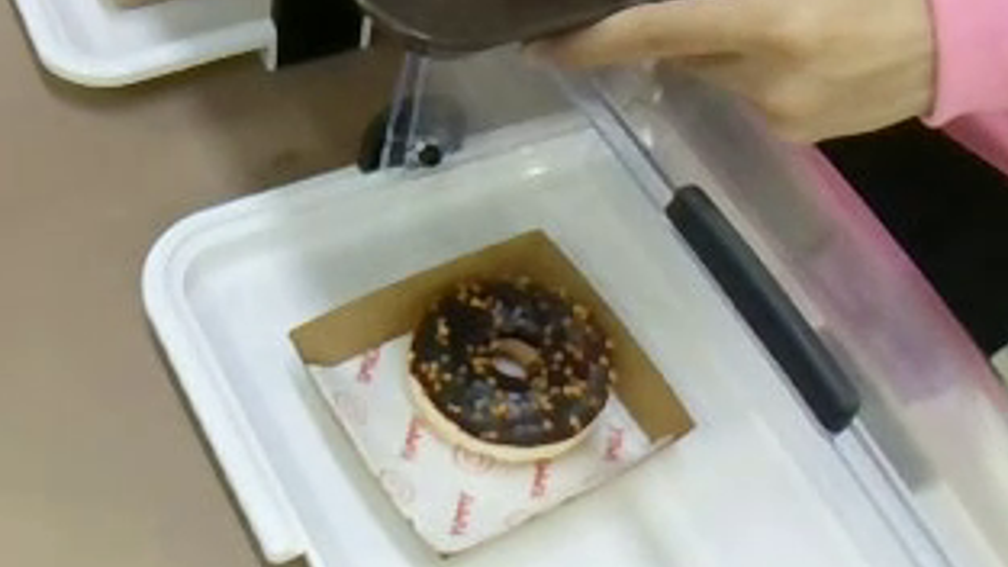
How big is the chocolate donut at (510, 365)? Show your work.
Physical size ≈ 9.2 cm
Edge pixels: (410, 368), (610, 368)
Apparent size = 610 − 410 = 200 px
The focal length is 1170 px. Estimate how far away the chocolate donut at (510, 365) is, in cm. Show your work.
Depth = focal length × physical size ÷ apparent size = 1170 × 9.2 ÷ 200 = 53.8 cm
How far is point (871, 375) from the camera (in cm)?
35.3
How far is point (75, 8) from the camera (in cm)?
62.6
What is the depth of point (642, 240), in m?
0.61
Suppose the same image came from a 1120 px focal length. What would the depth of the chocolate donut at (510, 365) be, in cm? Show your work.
Depth = focal length × physical size ÷ apparent size = 1120 × 9.2 ÷ 200 = 51.5 cm
